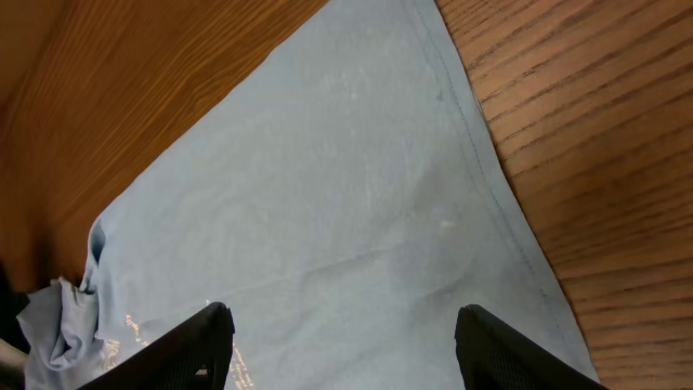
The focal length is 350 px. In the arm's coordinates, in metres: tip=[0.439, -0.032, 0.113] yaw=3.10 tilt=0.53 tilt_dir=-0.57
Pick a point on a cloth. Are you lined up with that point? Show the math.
Cloth: pixel (323, 212)
Spot straight below the gripper: (438, 223)
Gap right in the image ≈ -0.077 m
Gap up in the image ≈ -0.002 m
Image right, in the arm's axes = (cos(yaw), sin(yaw)) = (cos(3.10), sin(3.10)) = (-0.999, 0.042)
Image up, in the arm's axes = (-sin(yaw), cos(yaw)) = (-0.042, -0.999)
Move = gap right × image right + gap up × image up = -0.077 × (-0.999, 0.042) + (-0.002) × (-0.042, -0.999) = (0.077, -0.001) m
Target = tip + move = (0.439, -0.032) + (0.077, -0.001) = (0.516, -0.033) m
Length of the move = √(0.077² + (-0.001)²) = 0.077 m
Lined up (within 0.02 m)? 0.077 ≥ 0.02, so no
